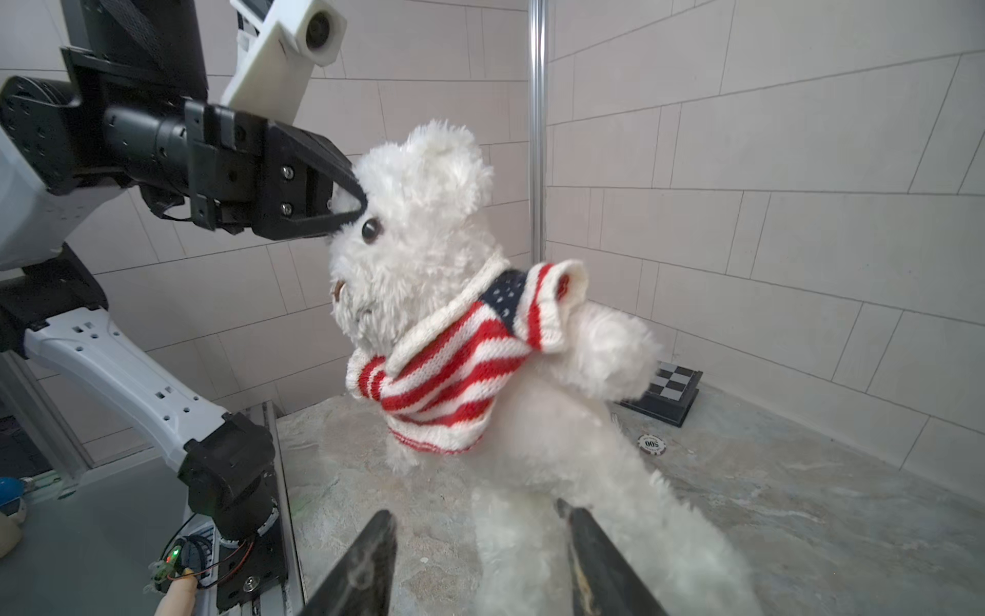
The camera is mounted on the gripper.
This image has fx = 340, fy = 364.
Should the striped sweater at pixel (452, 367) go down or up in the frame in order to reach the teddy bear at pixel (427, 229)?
up

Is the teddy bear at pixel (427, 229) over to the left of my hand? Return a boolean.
true

